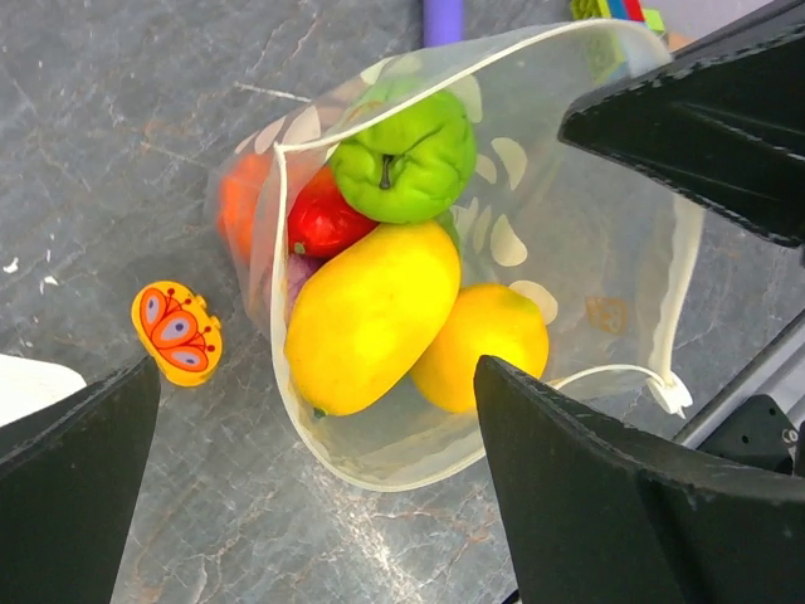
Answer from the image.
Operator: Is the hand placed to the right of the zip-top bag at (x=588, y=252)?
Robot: no
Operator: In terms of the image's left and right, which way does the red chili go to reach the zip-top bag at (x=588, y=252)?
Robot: right
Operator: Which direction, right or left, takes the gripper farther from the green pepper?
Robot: left
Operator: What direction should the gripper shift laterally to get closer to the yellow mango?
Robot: right
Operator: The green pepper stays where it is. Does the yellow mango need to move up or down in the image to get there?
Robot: up
